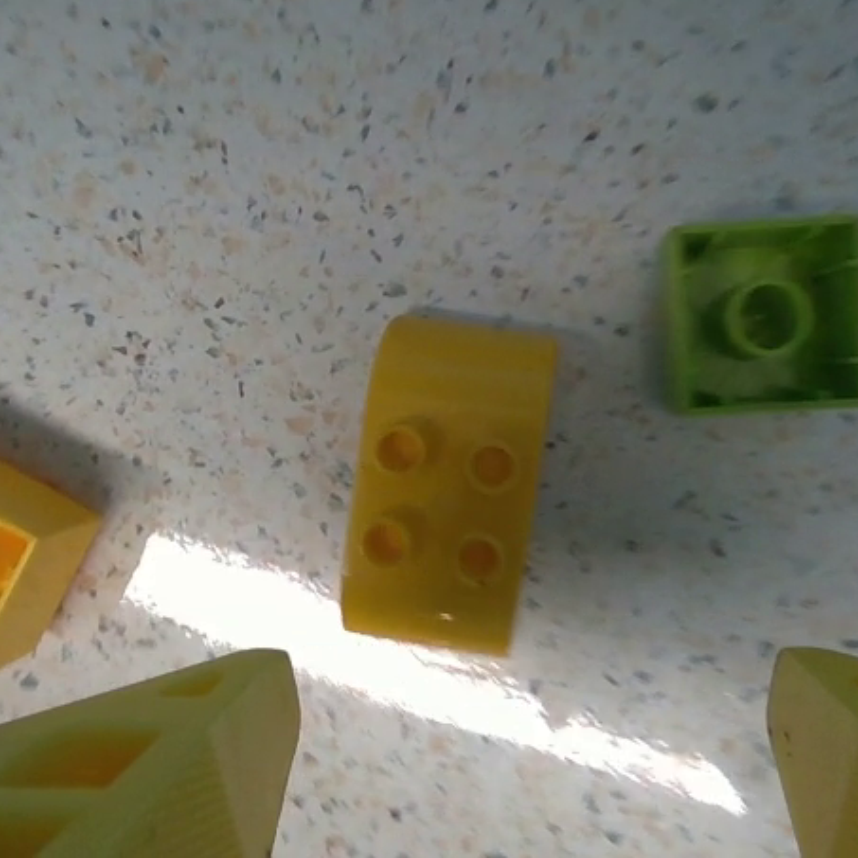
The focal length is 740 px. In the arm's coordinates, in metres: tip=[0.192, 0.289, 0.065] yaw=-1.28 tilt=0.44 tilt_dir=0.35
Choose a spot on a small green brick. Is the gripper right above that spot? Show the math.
Small green brick: at (766, 294)
Spot straight below the gripper: (539, 579)
Offset right in the picture ≈ 0.039 m
Offset up in the picture ≈ 0.053 m
Picture right, in the arm's axes = (cos(yaw), sin(yaw)) = (cos(-1.28), sin(-1.28)) = (0.287, -0.958)
Picture up, in the arm's axes = (-sin(yaw), cos(yaw)) = (0.958, 0.287)
Move = offset right × picture right + offset up × picture up = 0.039 × (0.287, -0.958) + 0.053 × (0.958, 0.287) = (0.062, -0.022) m
Goal = tip + move = (0.192, 0.289) + (0.062, -0.022) = (0.254, 0.267) m
Distance to move = √(0.062² + (-0.022)²) = 0.066 m
Lined up (within 0.02 m)? 0.066 ≥ 0.02, so no
